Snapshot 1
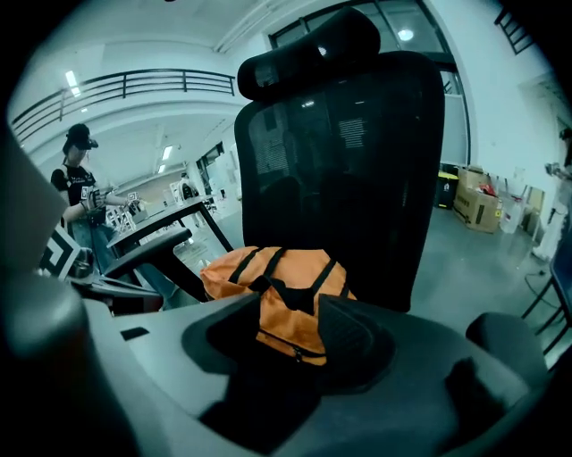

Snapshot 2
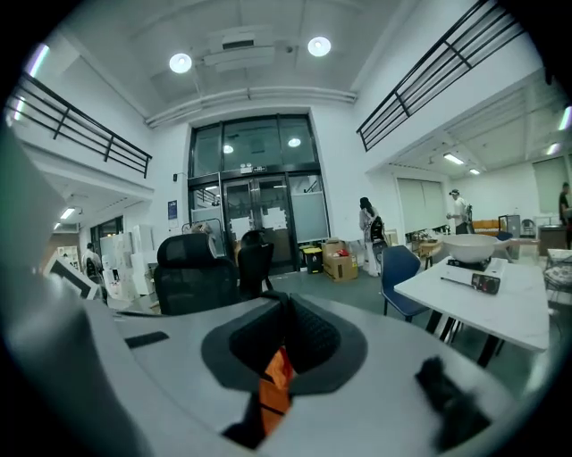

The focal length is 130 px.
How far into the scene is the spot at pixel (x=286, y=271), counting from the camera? The spot at pixel (x=286, y=271) sits about 3.268 metres away.
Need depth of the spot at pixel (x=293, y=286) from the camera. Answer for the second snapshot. I'd say 2.479 metres.
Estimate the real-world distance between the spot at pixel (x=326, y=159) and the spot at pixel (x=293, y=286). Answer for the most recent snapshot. Roughly 2.981 metres in a straight line.
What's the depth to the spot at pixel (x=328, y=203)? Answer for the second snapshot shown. That's 3.198 metres.
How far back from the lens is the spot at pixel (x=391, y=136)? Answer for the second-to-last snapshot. Roughly 0.155 metres from the viewpoint.
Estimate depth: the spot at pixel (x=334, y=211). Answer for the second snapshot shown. 3.053 metres, roughly.
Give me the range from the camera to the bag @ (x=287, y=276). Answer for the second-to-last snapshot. About 0.176 metres.
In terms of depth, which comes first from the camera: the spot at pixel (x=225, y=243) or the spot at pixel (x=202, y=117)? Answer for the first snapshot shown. Closer: the spot at pixel (x=225, y=243)
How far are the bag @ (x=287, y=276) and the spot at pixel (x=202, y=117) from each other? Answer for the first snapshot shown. I'd say 3.749 metres.
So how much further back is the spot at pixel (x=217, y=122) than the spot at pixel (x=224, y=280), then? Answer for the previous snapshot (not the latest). by 2.849 metres
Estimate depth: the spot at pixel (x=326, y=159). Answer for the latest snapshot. Around 3.069 metres.
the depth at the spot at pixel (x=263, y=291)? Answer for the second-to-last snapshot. That's 0.156 metres.
